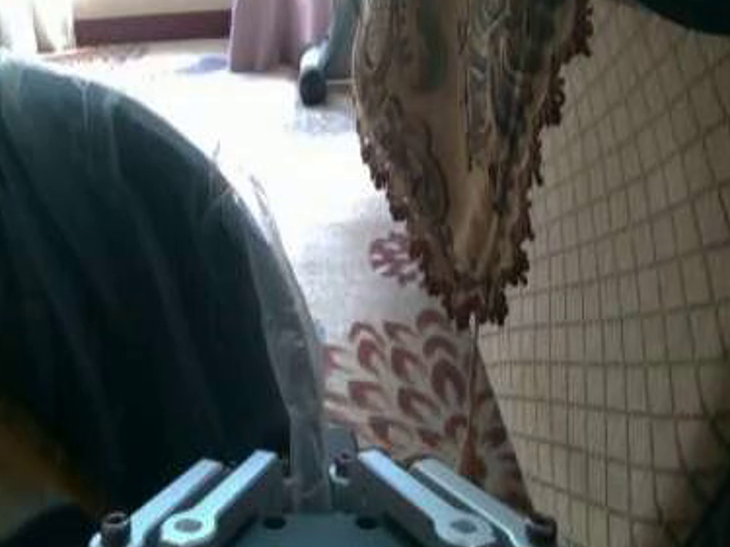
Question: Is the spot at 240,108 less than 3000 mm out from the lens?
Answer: yes

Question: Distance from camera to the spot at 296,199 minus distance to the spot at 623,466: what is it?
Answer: around 905 mm

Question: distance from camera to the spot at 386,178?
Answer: around 419 mm

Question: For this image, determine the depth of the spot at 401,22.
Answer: around 388 mm

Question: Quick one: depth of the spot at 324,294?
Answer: around 1097 mm

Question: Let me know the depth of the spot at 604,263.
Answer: around 541 mm

